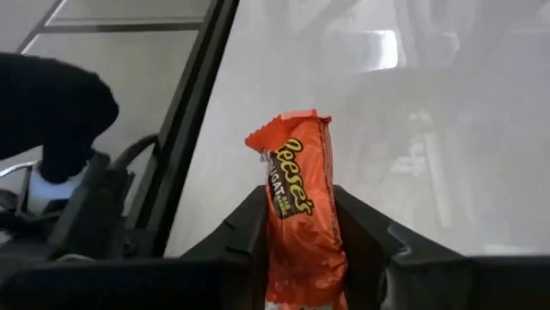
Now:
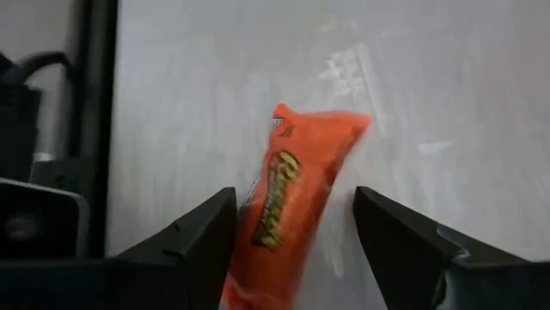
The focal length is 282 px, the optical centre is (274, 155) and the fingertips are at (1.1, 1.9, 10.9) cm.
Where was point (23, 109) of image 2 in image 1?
[118, 192]
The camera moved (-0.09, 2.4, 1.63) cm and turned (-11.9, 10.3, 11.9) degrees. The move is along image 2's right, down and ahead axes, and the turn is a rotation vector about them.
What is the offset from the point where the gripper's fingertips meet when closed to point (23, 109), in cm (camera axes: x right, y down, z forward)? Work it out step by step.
In image 1: (118, 192)
Lens distortion: small
Without the rotation = (118, 192) rotated by (11.9, -10.3, -11.9) degrees = (54, 175)
Disparity in y = 175 - 109 = 66 px
Pixels from centre = 175 - 155 = 20 px
Depth = (focal length × move down - pixels from centre × move ahead) / disparity = (282 × 2.4 - 20 × 1.63) / 66 = (676.8 - 32.6) / 66 = 644.2 / 66 = 9.8 cm
Right of the camera = (x - centre x) × depth / focal length = (23 - 274) × 9.8 / 282 = -8.7 cm
Down from the camera = (y - centre y) × depth / focal length = (109 - 155) × 9.8 / 282 = -1.6 cm
From the fingertips = (right, down, depth) - fingertips = (-8.7, -1.6, 9.8) - (1.1, 1.9, 10.9) = (-9.8, -3.5, -1.1) cm
Between the fingers? no
